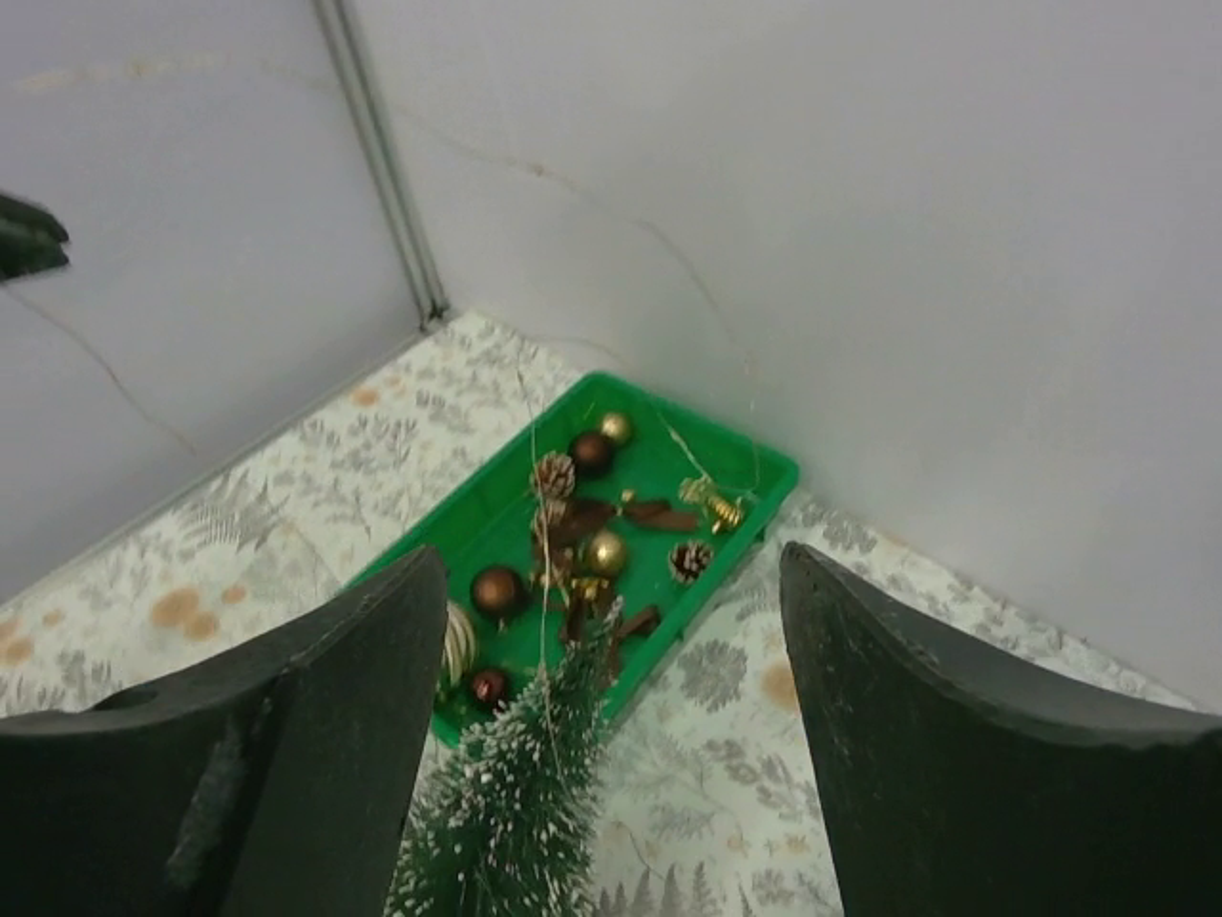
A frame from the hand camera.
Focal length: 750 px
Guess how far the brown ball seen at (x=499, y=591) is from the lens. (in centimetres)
From the lens, the brown ball seen at (x=499, y=591) is about 63.2 cm away.
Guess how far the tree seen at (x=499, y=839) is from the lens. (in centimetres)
From the lens, the tree seen at (x=499, y=839) is about 20.9 cm away.
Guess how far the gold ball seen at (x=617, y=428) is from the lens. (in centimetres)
From the lens, the gold ball seen at (x=617, y=428) is about 75.9 cm away.
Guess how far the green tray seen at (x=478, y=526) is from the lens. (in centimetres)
From the lens, the green tray seen at (x=478, y=526) is about 71.1 cm away.
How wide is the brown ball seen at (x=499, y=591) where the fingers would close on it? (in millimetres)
The brown ball seen at (x=499, y=591) measures 49 mm across.
